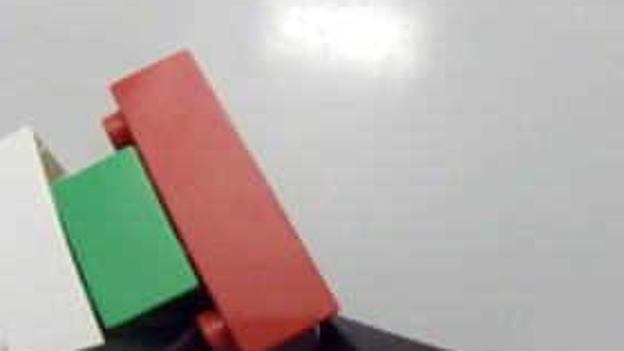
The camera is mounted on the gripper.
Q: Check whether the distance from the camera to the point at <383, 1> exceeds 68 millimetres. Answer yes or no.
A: Yes
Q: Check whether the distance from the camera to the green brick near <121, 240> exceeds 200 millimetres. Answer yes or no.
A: No
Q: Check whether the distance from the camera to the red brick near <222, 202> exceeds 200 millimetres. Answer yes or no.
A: No
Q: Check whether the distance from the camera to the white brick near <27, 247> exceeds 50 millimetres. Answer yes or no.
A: Yes
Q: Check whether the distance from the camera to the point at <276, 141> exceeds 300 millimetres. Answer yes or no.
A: No
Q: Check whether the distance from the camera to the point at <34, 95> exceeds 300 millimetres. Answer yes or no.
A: No
